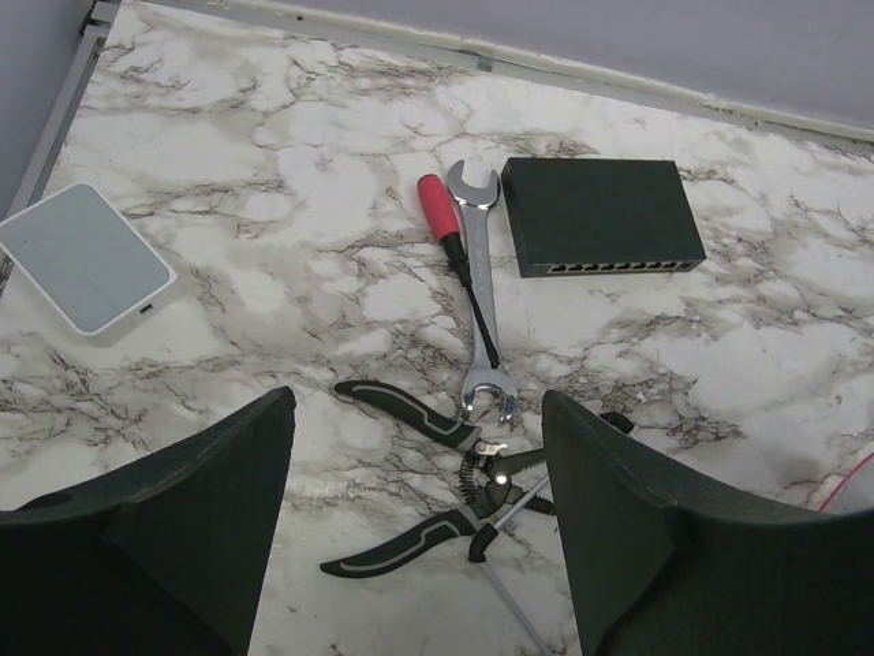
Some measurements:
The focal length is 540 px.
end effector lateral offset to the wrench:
right 1.4 inches
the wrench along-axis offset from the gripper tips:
11.3 inches
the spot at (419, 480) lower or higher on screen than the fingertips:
lower
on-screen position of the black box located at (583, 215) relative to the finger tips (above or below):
above
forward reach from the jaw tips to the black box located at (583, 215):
10.8 inches
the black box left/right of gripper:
right
